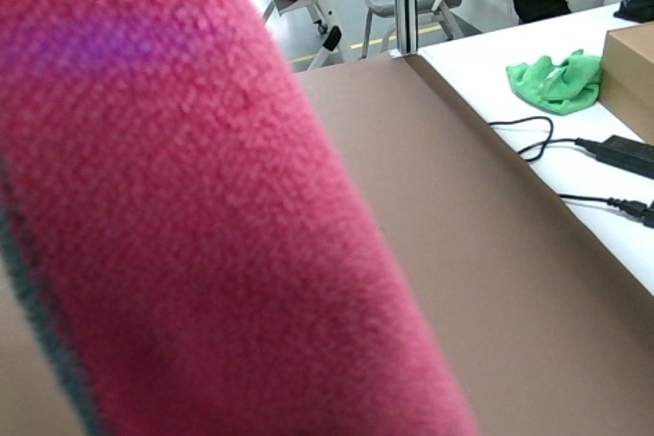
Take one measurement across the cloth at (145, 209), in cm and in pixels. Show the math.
Actual span ≈ 6.7 cm
Edges: (12, 278), (316, 122)
Span in the image = sqrt((316 - 12)^2 + (278 - 122)^2) = 342 px
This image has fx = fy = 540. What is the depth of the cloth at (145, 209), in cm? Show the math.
Depth = focal length * actual span / span in the image = 540 * 6.7 / 342 = 10.6 cm
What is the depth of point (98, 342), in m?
0.109
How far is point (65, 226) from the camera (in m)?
0.101
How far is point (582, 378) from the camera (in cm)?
57.8
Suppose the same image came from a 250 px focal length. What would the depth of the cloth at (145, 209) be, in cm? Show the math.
Depth = focal length * actual span / span in the image = 250 * 6.7 / 342 = 4.9 cm
